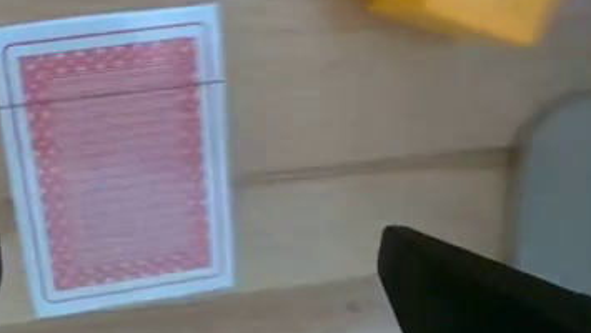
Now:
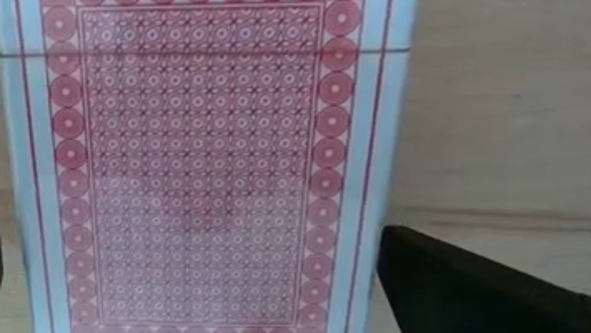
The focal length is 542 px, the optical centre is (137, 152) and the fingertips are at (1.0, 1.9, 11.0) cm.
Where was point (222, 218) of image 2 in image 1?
[139, 189]
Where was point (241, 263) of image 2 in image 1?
[154, 216]
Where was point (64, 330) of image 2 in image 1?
[49, 280]
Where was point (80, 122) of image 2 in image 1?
[50, 142]
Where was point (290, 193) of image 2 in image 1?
[175, 168]
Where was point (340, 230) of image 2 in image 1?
[207, 186]
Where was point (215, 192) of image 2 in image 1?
[133, 173]
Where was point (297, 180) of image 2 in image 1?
[177, 160]
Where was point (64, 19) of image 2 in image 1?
[35, 83]
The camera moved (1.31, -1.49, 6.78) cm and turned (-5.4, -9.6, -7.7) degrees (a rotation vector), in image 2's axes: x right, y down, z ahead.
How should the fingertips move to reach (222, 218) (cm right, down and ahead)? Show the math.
Match in image 1: (139, 189)
Lens distortion: small
Corrected for the turn = (139, 189) rotated by (5.4, 9.6, 7.7) degrees = (229, 144)
Shift in y = 144 - 218 = -74 px
Pixels from centre = 144 - 152 = -8 px
Depth = (focal length × move down - pixels from centre × move ahead) / shift = (542 × (-1.49) - (-8) × 6.78) / (-74) = (-807.58 - (-54.24)) / (-74) = -753.34 / (-74) = 10.2 cm
Right of the camera = (x - centre x) × depth / focal length = (222 - 137) × 10.2 / 542 = 1.6 cm
Down from the camera = (y - centre y) × depth / focal length = (218 - 152) × 10.2 / 542 = 1.2 cm
Offset = (right, down, depth) - fingertips = (1.6, 1.2, 10.2) - (1.0, 1.9, 11.0) = (0.6, -0.7, -0.8) cm
Between the fingers? yes
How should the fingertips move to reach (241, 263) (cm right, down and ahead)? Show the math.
Match in image 1: (154, 216)
Lens distortion: small
Corrected for the turn = (154, 216) rotated by (5.4, 9.6, 7.7) degrees = (240, 173)
Shift in y = 173 - 263 = -90 px
Pixels from centre = 173 - 152 = 21 px
Depth = (focal length × move down - pixels from centre × move ahead) / shift = (542 × (-1.49) - 21 × 6.78) / (-90) = (-807.58 - 142.38) / (-90) = -949.96 / (-90) = 10.6 cm
Right of the camera = (x - centre x) × depth / focal length = (241 - 137) × 10.6 / 542 = 2.0 cm
Down from the camera = (y - centre y) × depth / focal length = (263 - 152) × 10.6 / 542 = 2.2 cm
Offset = (right, down, depth) - fingertips = (2.0, 2.2, 10.6) - (1.0, 1.9, 11.0) = (1.0, 0.3, -0.4) cm
Between the fingers? yes
